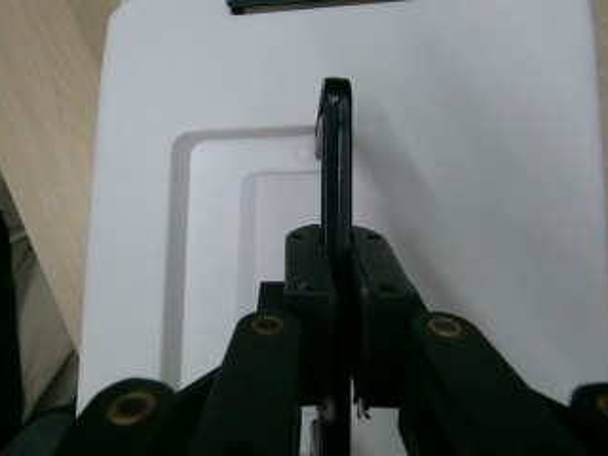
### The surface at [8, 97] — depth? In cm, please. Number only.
34.1

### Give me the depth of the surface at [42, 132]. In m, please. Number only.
0.333

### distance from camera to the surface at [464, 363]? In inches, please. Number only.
2.4

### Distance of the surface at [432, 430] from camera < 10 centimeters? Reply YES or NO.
YES

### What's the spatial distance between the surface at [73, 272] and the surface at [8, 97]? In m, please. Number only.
0.166

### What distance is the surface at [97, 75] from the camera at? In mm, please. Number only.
341

